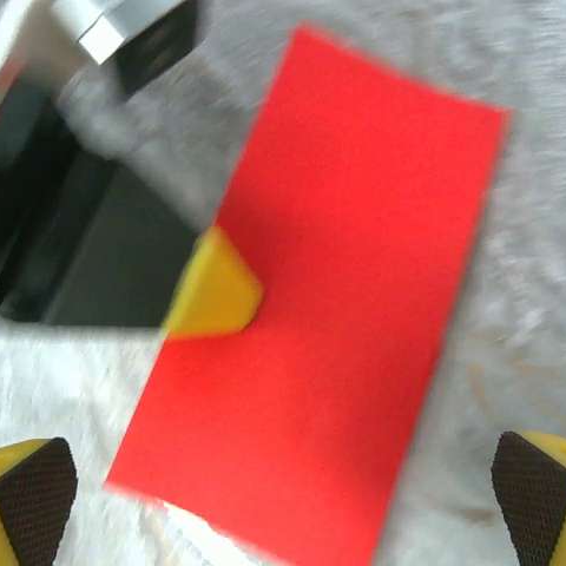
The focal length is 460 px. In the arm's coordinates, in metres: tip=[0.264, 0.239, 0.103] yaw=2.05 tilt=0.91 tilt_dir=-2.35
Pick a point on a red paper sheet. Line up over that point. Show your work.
Red paper sheet: pixel (272, 429)
Going straight down, the gripper lands at: (369, 466)
Gap right in the image ~ -0.032 m
Gap up in the image ~ 0.013 m
Image right, in the arm's axes = (cos(yaw), sin(yaw)) = (cos(2.05), sin(2.05)) = (-0.461, 0.887)
Image up, in the arm's axes = (-sin(yaw), cos(yaw)) = (-0.887, -0.461)
Move = gap right * image right + gap up * image up = -0.032 * (-0.461, 0.887) + 0.013 * (-0.887, -0.461) = (0.003, -0.034) m
New position = tip + move = (0.264, 0.239) + (0.003, -0.034) = (0.267, 0.205) m
Length of the move = sqrt(0.003**2 + (-0.034)**2) = 0.034 m
Lined up before moving (within 0.02 m)? 0.034 >= 0.02, so no
